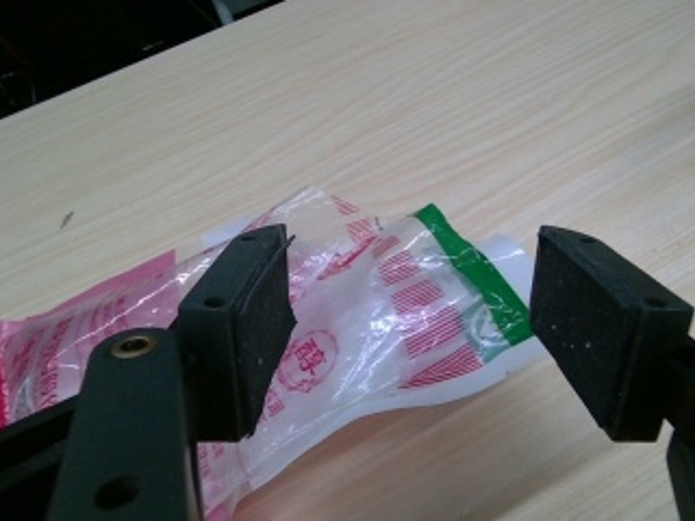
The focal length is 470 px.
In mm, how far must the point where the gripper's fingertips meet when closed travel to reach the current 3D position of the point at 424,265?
42

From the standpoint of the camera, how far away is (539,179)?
240mm

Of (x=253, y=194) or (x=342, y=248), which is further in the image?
(x=253, y=194)

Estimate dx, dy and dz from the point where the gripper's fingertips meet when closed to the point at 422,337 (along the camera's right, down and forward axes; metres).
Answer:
(0.005, 0.015, 0.026)

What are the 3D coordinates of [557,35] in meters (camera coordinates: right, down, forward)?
(0.150, -0.161, 0.325)

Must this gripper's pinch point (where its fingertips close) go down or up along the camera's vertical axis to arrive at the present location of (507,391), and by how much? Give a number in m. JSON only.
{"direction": "down", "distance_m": 0.042}

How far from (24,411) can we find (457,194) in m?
0.21

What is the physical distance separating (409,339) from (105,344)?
85 millimetres

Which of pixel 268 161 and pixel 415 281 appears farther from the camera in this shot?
pixel 268 161

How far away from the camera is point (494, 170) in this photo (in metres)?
0.25

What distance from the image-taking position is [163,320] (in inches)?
7.07

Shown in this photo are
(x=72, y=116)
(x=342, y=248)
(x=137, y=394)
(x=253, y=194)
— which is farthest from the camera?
(x=72, y=116)

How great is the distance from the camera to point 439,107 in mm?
304

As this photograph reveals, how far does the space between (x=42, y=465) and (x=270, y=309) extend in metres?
0.04

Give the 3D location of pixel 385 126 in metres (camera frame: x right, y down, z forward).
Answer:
(0.025, -0.086, 0.304)

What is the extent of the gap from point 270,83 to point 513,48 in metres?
0.19

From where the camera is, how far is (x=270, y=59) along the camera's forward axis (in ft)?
1.35

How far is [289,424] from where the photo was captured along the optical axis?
0.13 metres

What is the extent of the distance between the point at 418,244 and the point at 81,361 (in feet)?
0.41

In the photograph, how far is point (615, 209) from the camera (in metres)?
0.21

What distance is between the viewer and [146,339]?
2.95 inches

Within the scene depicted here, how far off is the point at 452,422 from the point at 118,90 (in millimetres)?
428

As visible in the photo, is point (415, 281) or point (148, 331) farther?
point (415, 281)

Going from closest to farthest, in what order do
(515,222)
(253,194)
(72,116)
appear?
(515,222), (253,194), (72,116)

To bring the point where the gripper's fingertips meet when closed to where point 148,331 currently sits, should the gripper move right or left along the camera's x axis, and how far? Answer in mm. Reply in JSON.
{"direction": "left", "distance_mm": 49}

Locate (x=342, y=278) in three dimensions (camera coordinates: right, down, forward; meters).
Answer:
(-0.002, 0.006, 0.160)

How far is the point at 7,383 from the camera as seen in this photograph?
203 mm
